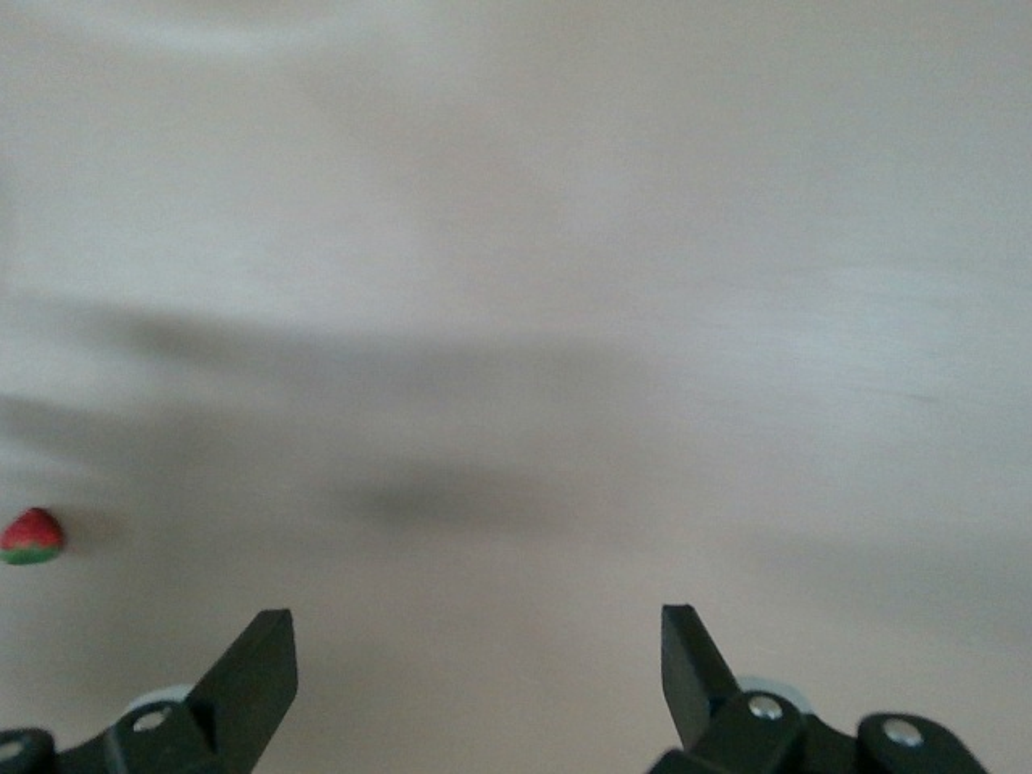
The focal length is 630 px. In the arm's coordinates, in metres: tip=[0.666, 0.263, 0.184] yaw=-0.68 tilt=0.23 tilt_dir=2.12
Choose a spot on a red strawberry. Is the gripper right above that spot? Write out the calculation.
Red strawberry: pixel (34, 539)
Going straight down, the gripper lands at: (568, 483)
Error right in the picture ≈ -0.336 m
Error up in the picture ≈ -0.041 m
Picture right, in the arm's axes = (cos(yaw), sin(yaw)) = (cos(-0.68), sin(-0.68)) = (0.778, -0.629)
Picture up, in the arm's axes = (-sin(yaw), cos(yaw)) = (0.629, 0.778)
Move = error right × picture right + error up × picture up = -0.336 × (0.778, -0.629) + (-0.041) × (0.629, 0.778) = (-0.287, 0.179) m
Target = tip + move = (0.666, 0.263) + (-0.287, 0.179) = (0.379, 0.442) m
Length of the move = √((-0.287)² + 0.179²) = 0.338 m
Lined up (within 0.02 m)? 0.338 ≥ 0.02, so no
